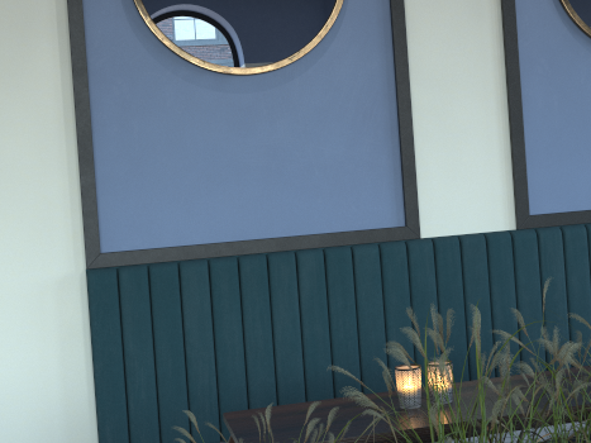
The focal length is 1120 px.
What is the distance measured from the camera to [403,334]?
4.45 m

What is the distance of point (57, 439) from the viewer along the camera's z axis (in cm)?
432

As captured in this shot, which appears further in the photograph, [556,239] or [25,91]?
[556,239]

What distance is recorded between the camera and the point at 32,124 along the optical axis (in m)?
4.26

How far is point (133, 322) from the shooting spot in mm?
4271

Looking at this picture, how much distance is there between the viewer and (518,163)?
4.56 m

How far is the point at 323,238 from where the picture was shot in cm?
444

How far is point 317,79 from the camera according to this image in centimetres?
443

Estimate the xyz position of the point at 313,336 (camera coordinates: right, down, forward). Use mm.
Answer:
(72, 442, 4391)

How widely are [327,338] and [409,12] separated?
1.34 m

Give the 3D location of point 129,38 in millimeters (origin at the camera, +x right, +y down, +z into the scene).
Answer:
(-623, -693, 4298)

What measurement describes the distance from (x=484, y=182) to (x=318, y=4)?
99 cm

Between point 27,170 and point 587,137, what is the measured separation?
2.25 metres

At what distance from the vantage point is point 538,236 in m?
4.55

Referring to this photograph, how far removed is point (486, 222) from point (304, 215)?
762mm

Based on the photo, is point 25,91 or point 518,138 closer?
point 25,91

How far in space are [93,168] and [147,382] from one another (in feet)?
2.69

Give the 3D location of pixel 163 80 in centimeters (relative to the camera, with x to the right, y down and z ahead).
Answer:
(-50, -54, 433)

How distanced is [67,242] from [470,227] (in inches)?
62.2

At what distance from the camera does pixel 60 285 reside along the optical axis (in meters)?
4.30
